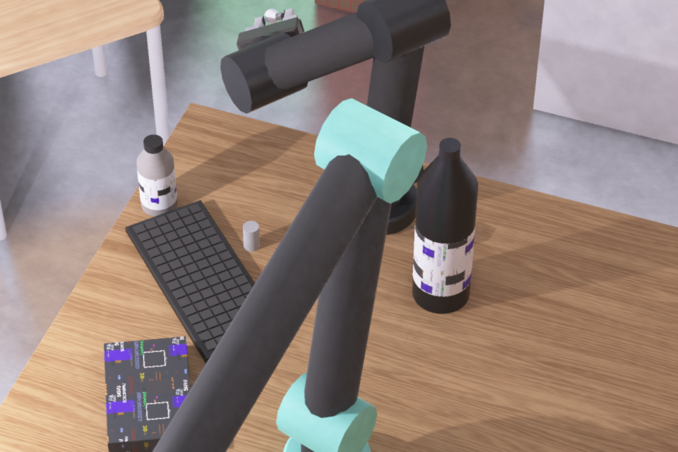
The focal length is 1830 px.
How far does the camera sit from the bottle @ x=444, y=232?
[a] 4.86m
[b] 2.63m
[c] 9.00m
Answer:
[b] 2.63m
For this image, determine the depth of the spot at pixel x=171, y=275.
[a] 1.63m
[b] 2.79m
Answer:
[b] 2.79m
What depth does the camera see the keyboard @ x=193, y=271 at?
[a] 0.93m
[b] 1.35m
[c] 1.94m
[d] 2.79m
Answer:
[d] 2.79m
the cylinder @ x=251, y=236 further than 2m from cam
[a] Yes
[b] No
Answer:
[a] Yes
What is the depth value of the spot at pixel x=404, y=351?
[a] 2.71m
[b] 1.43m
Answer:
[a] 2.71m
Which has the lower depth value, the spot at pixel x=131, y=152 or the spot at pixel x=430, y=189?
[a] the spot at pixel x=131, y=152
[b] the spot at pixel x=430, y=189
Answer:
[b] the spot at pixel x=430, y=189
